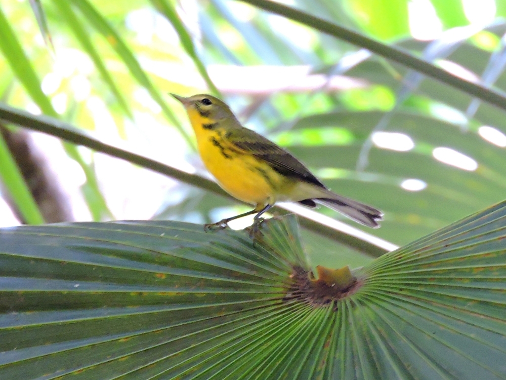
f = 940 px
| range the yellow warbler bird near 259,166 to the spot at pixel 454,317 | 18.8 centimeters |
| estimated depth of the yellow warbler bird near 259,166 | 43.0 centimeters |
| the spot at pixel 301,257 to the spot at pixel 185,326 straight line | 4.1 centimeters |
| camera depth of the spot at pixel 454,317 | 25.5 centimeters |
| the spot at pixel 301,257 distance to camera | 28.3 centimeters |
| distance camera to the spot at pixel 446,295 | 26.1 centimeters |
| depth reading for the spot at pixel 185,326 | 26.8 centimeters |
